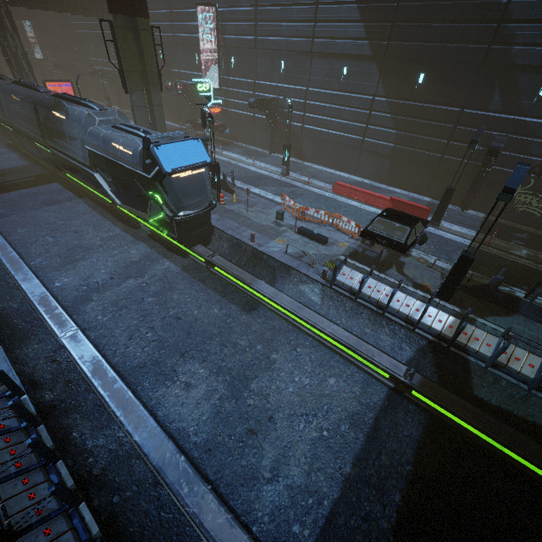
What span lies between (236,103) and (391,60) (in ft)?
51.2

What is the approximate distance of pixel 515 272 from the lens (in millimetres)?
13789

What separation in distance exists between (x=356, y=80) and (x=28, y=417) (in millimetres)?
26132

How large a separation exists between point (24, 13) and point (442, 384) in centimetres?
7415

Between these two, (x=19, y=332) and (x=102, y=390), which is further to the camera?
(x=19, y=332)

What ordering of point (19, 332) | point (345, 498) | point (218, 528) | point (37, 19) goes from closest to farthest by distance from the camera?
1. point (218, 528)
2. point (345, 498)
3. point (19, 332)
4. point (37, 19)

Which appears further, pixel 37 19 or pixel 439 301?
pixel 37 19

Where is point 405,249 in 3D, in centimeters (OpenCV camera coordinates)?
(565, -91, 1141)

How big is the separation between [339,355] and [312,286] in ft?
10.8

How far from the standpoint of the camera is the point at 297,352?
10500mm

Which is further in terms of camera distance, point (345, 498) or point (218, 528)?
point (345, 498)

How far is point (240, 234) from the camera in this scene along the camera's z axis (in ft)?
49.4

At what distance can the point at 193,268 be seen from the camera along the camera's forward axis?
14.1 meters

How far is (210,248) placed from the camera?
15.4 meters

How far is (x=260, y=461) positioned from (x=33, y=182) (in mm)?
26093

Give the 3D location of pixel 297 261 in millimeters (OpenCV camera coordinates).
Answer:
(1317, -481, 13375)

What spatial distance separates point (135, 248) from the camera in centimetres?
1524

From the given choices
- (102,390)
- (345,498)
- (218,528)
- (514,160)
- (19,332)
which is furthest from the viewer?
(514,160)

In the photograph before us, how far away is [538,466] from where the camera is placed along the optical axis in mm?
7375

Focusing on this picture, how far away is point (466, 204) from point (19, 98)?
106 ft

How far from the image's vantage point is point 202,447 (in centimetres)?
779

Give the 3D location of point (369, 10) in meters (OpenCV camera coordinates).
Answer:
(6.62, -17.48, 18.19)

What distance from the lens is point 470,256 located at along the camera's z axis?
10016 mm
